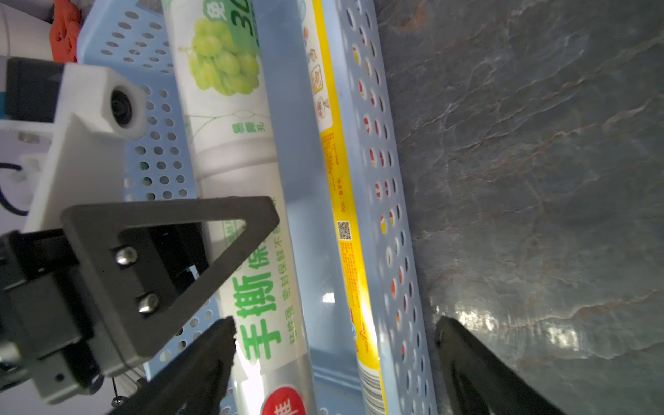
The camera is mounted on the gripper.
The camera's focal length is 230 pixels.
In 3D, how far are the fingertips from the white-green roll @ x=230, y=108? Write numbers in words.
one hundred twelve millimetres
